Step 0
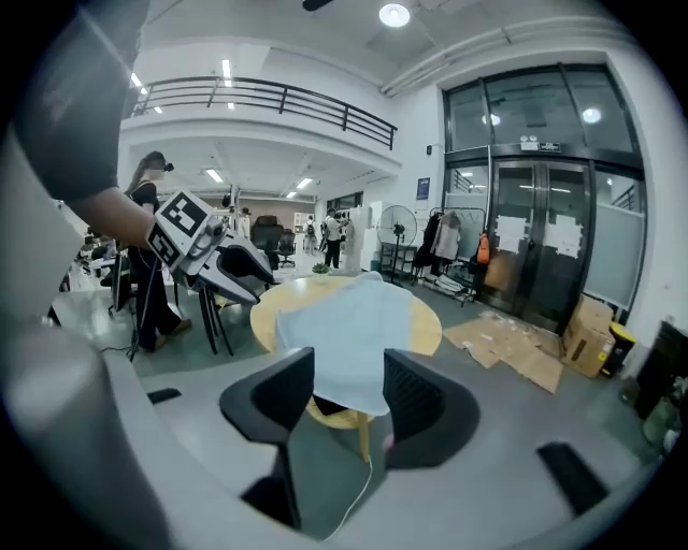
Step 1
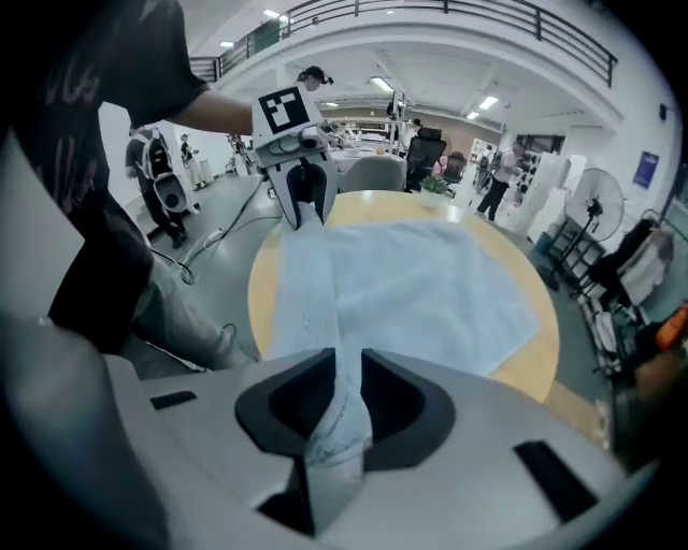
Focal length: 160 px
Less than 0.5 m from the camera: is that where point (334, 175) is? yes
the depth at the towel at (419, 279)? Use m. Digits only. 0.22
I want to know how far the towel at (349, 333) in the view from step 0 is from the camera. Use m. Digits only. 0.37
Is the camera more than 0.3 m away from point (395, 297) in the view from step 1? no
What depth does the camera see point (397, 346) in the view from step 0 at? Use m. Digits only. 0.34
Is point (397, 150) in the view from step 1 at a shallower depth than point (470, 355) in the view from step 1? no
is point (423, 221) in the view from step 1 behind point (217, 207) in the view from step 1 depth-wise no
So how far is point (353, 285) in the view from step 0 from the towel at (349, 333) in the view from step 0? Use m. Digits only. 0.33
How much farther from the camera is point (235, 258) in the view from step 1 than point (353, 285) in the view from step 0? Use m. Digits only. 0.72
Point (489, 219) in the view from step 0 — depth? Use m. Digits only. 2.14
